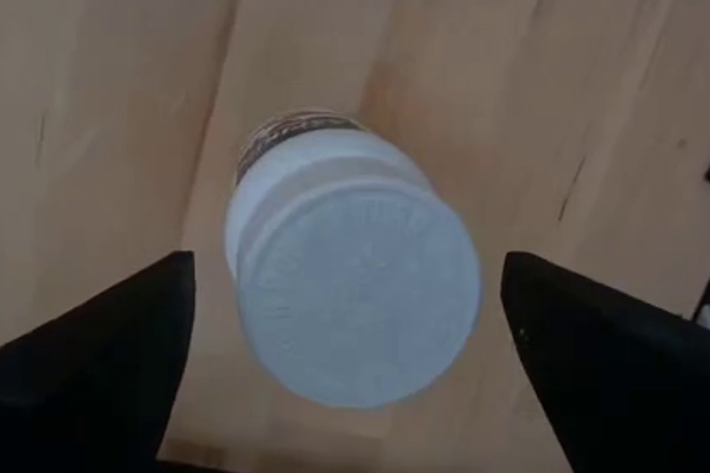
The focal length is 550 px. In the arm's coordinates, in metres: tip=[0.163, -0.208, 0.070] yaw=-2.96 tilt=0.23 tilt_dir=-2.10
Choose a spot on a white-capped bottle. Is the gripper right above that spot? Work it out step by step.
White-capped bottle: at (349, 277)
Spot straight below the gripper: (357, 279)
Error right in the picture ≈ -0.005 m
Error up in the picture ≈ 0.006 m
Picture right, in the arm's axes = (cos(yaw), sin(yaw)) = (cos(-2.96), sin(-2.96)) = (-0.984, -0.181)
Picture up, in the arm's axes = (-sin(yaw), cos(yaw)) = (0.181, -0.984)
Move = error right × picture right + error up × picture up = -0.005 × (-0.984, -0.181) + 0.006 × (0.181, -0.984) = (0.006, -0.005) m
Target = tip + move = (0.163, -0.208) + (0.006, -0.005) = (0.169, -0.213) m
Distance to move = √(0.006² + (-0.005)²) = 0.008 m
Lined up (within 0.02 m)? 0.008 < 0.02, so yes
